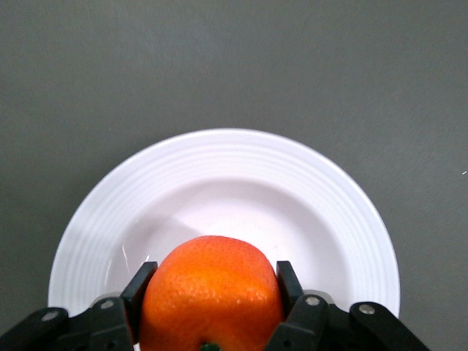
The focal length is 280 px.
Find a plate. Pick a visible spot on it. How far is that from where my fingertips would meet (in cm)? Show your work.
Where the fingertips would meet: pixel (218, 285), depth ≈ 16.4 cm
Plate: pixel (259, 188), depth ≈ 18.5 cm
Ahead = object depth − fingertip depth = 18.5 − 16.4 = 2.1 cm
Right of the fingertips ≈ 2.5 cm
Down from the fingertips ≈ -5.6 cm
Straight-line distance = √(ahead² + right² + down²) = √(2.1² + 2.5² + (-5.6)²) = 6.5 cm
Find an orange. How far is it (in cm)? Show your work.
Position in the image: (212, 292)
Edges: (145, 293), (279, 293)
Size in the image = 279 − 145 = 134 px
Physical size ≈ 5.8 cm
Depth = focal length × physical size / size in the image = 280 × 5.8 / 134 = 12.1 cm
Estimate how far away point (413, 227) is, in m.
0.215
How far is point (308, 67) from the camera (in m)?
0.206
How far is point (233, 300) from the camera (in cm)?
11.3
